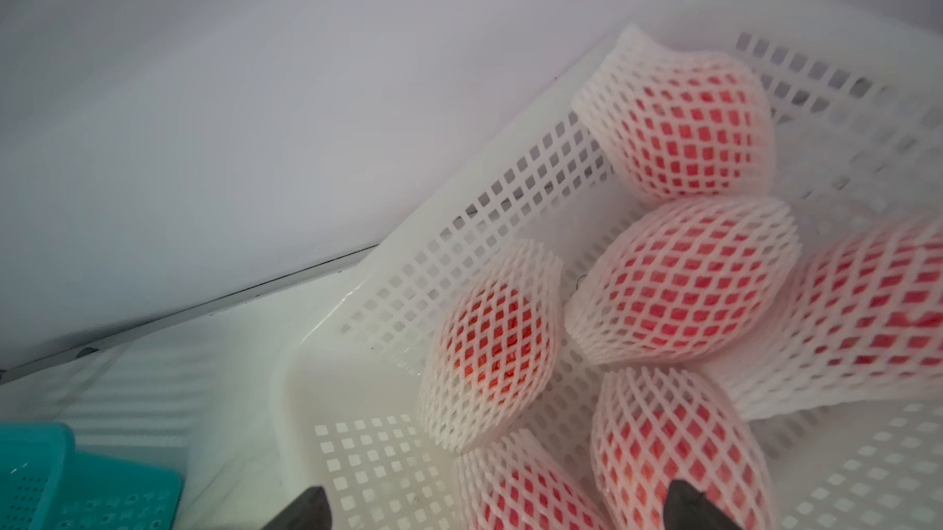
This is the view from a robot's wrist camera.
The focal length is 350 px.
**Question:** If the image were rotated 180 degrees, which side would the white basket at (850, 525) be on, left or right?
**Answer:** left

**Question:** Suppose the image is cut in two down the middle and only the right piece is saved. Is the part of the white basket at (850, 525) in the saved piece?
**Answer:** yes

